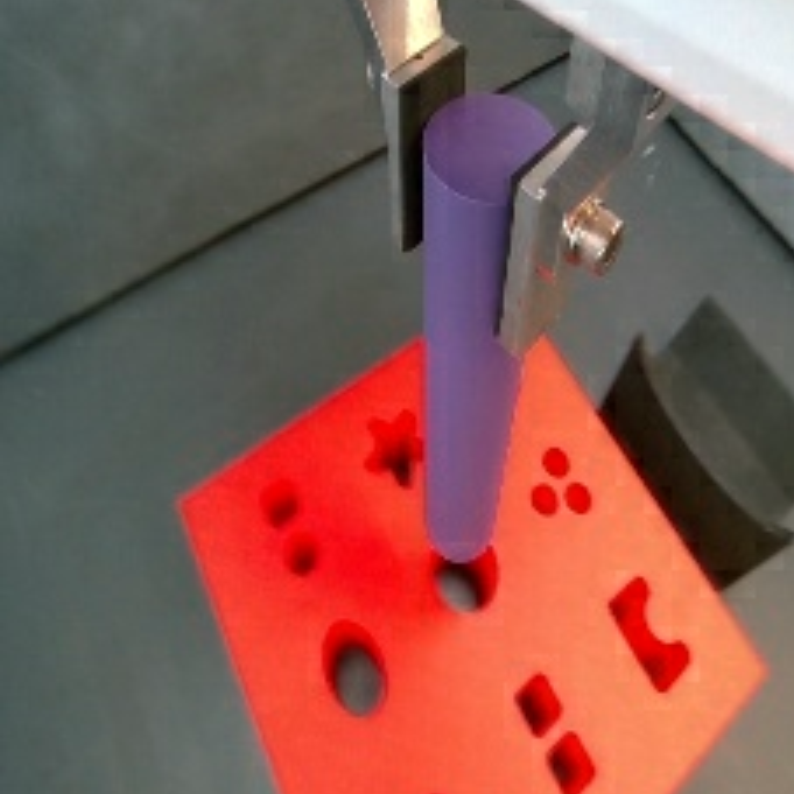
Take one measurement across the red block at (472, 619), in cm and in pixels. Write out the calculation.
Real size ~ 22.7 cm
Edge pixels: (270, 753), (652, 501)
Apparent size = sqrt((652 - 270)**2 + (753 - 501)**2) = 458 px
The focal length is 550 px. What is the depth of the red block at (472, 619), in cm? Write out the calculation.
Depth = focal length * real size / apparent size = 550 * 22.7 / 458 = 27.3 cm
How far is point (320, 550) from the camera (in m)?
0.292
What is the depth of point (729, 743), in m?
0.317
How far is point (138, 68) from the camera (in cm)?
37.5
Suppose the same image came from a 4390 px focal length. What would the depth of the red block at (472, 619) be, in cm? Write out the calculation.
Depth = focal length * real size / apparent size = 4390 * 22.7 / 458 = 217.6 cm
